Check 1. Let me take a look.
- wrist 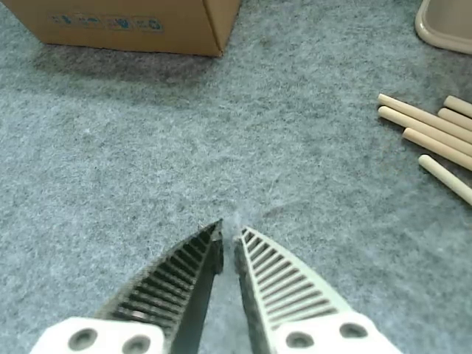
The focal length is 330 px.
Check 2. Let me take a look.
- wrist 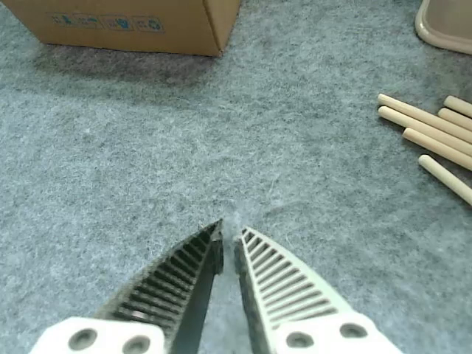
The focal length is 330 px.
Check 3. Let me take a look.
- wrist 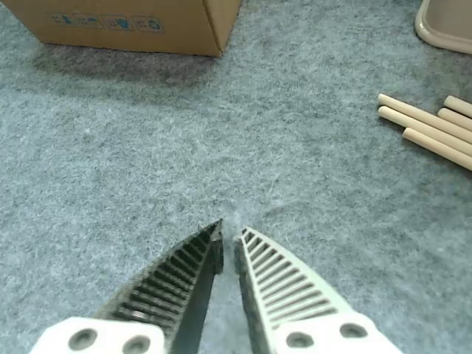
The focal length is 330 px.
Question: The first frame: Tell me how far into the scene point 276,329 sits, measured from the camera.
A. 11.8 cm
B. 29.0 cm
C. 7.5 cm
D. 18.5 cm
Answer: C

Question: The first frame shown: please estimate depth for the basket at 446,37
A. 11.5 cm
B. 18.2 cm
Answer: B

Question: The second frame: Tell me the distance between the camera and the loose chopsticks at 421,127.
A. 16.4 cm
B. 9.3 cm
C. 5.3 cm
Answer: A

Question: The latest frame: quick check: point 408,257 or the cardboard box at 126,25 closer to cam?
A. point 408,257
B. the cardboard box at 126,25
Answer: A

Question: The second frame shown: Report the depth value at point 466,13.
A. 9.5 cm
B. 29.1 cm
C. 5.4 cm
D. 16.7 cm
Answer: D

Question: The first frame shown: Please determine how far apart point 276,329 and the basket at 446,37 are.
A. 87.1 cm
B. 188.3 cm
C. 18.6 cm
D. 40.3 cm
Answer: C

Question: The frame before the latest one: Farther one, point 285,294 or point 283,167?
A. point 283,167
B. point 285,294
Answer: A

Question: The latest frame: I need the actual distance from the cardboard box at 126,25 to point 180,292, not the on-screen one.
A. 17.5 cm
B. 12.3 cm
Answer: A

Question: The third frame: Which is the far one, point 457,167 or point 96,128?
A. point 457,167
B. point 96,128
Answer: B

